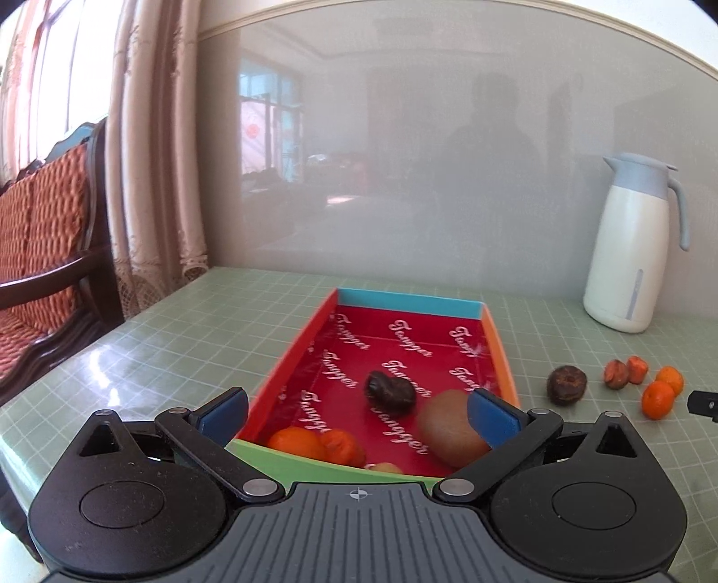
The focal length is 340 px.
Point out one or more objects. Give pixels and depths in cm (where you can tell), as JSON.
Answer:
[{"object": "shallow box", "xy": [499, 354], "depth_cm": 25.9}, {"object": "brown kiwi", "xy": [451, 428], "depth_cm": 20.6}, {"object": "dark dried fruit", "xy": [389, 391], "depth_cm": 25.0}, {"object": "red cushion", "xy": [41, 251]}]

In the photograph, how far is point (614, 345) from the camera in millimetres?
364

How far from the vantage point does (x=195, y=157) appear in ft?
1.836

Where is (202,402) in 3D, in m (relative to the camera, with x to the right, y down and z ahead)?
(-0.141, 0.084, 0.272)

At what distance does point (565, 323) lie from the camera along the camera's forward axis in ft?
1.389

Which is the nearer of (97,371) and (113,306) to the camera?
(97,371)

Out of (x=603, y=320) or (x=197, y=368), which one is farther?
(x=603, y=320)

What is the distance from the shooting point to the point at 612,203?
370 mm

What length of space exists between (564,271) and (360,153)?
0.412 meters

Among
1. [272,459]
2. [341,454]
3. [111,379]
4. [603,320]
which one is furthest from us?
[603,320]

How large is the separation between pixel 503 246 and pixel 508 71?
30.9 centimetres

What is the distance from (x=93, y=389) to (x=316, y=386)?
9.57 inches

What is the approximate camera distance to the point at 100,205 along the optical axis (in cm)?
56.9

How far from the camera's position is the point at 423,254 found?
573 mm

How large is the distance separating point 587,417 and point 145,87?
0.837m

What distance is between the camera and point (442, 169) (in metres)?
0.510

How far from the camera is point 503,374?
9.40 inches

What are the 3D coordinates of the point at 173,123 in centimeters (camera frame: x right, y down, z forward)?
(-36.1, -36.5, 50.7)
